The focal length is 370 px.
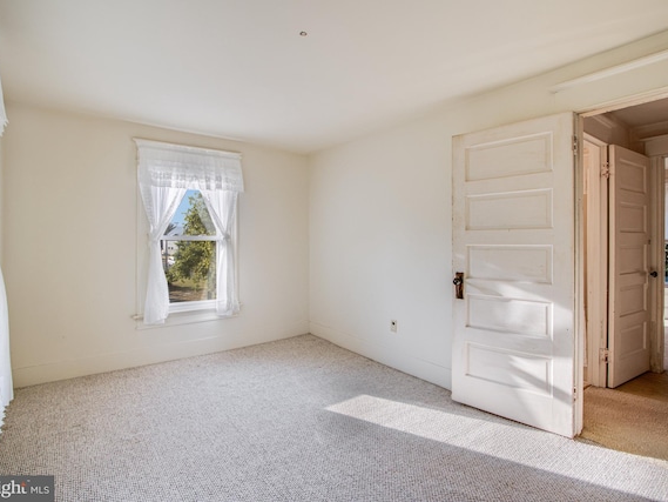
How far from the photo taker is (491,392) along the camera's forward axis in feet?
8.73

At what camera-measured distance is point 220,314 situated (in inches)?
170

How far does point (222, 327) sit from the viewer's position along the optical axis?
4.37m

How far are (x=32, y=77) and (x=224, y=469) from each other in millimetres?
3015

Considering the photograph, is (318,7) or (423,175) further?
(423,175)

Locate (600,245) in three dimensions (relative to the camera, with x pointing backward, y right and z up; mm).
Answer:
(-3228, 2406, 53)

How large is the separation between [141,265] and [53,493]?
230cm

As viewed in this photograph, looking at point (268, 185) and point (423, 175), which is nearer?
point (423, 175)

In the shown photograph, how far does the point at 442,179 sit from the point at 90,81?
287 centimetres

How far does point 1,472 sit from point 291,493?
1590 millimetres

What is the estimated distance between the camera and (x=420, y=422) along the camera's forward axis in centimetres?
258

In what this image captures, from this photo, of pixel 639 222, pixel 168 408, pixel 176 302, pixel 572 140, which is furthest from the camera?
pixel 176 302

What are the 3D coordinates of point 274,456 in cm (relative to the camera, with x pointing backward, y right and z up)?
(-221, -35, -122)

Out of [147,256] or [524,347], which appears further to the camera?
[147,256]

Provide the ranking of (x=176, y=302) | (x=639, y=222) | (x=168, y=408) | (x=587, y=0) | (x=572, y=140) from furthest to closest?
(x=176, y=302), (x=639, y=222), (x=168, y=408), (x=572, y=140), (x=587, y=0)

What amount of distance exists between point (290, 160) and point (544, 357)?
3705 mm

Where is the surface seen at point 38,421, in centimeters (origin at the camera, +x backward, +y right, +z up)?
(-269, -208, -120)

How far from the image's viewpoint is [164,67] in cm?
256

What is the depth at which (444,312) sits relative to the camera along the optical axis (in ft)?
10.7

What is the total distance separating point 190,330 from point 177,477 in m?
2.29

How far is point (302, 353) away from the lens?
4218 millimetres

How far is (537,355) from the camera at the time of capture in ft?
8.03

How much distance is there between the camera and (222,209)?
14.2 feet
